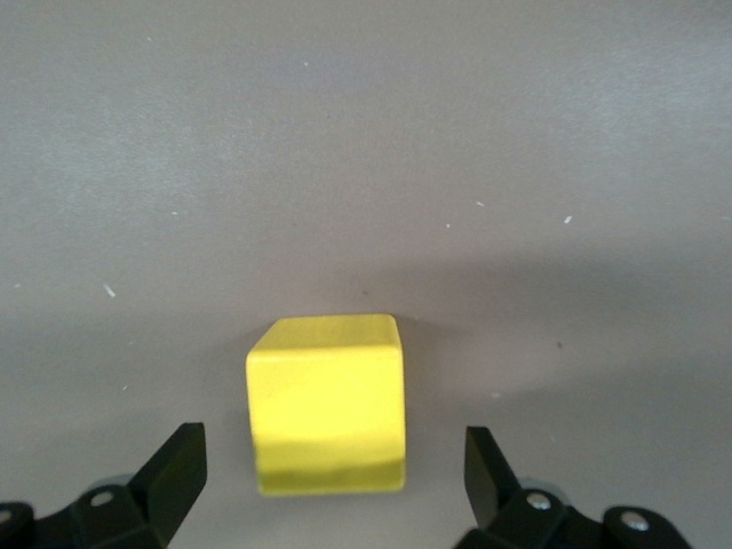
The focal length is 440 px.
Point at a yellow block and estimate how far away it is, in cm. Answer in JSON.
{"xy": [324, 374], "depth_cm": 14.1}
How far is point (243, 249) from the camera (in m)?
0.180
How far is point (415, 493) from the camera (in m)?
0.196
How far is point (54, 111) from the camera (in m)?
0.173
